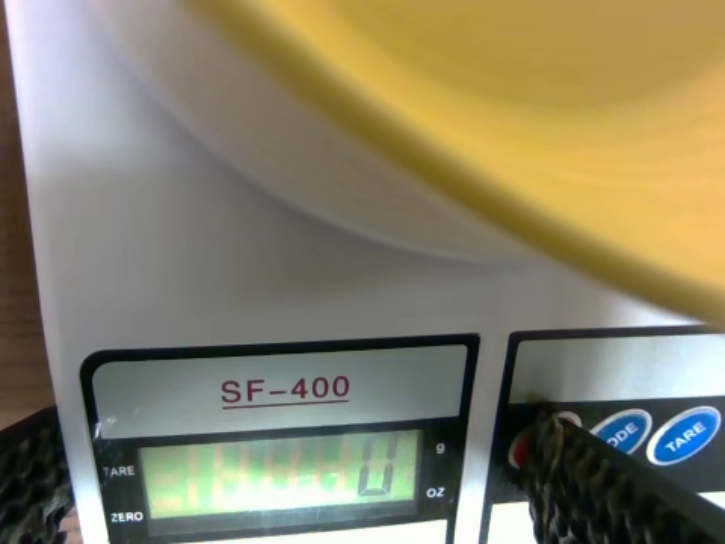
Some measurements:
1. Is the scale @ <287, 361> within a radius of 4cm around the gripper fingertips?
Yes
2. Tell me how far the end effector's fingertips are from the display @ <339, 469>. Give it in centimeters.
0.8
